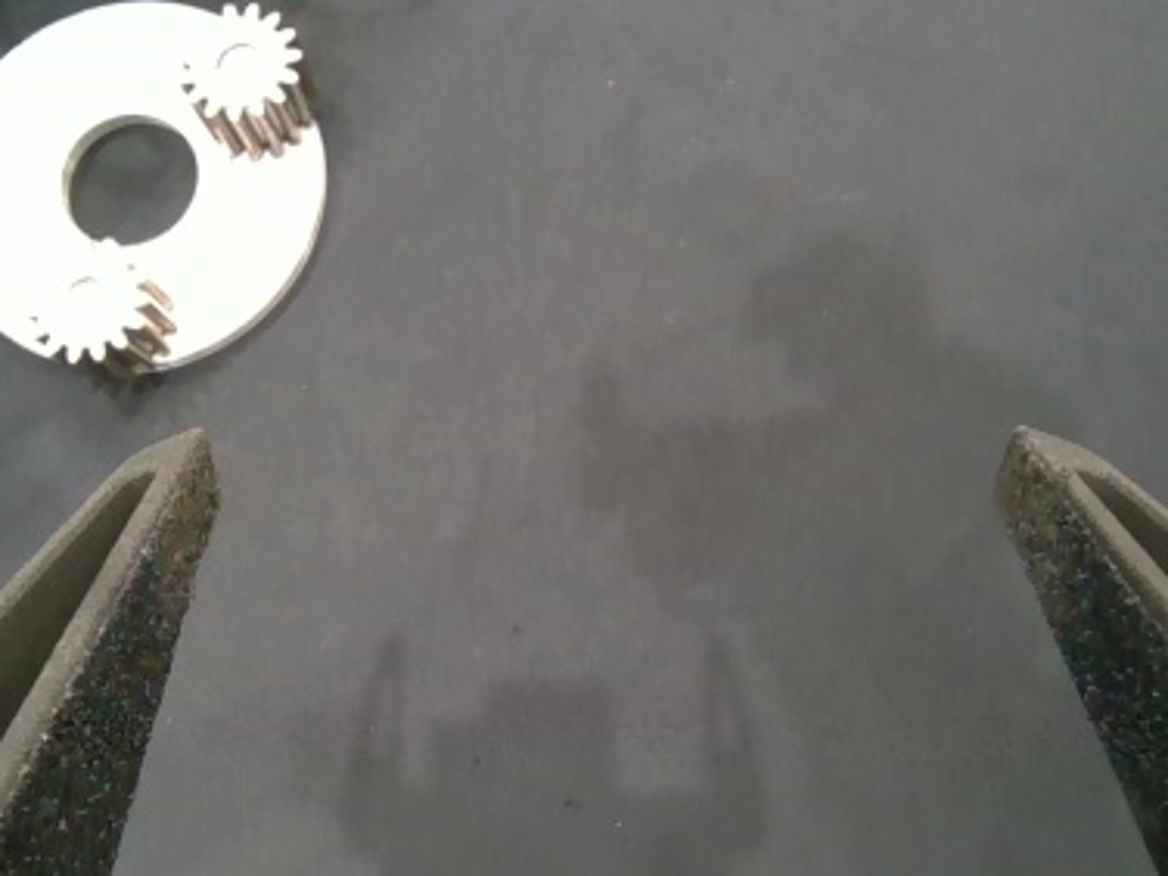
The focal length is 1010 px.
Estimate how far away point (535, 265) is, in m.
0.353
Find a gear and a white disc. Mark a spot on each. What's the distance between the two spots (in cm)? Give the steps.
Gear: at (240, 82), depth ≈ 33.8 cm
White disc: at (88, 82), depth ≈ 35.8 cm
Offset across the image ≈ 6.1 cm
Depth offset = 35.8 − 33.8 = 2.0 cm
Distance = √(offset across the image² + depth offset²) = √(6.1² + 2.0²) = 6.4 cm
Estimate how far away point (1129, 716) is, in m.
0.097
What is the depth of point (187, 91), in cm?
34.1
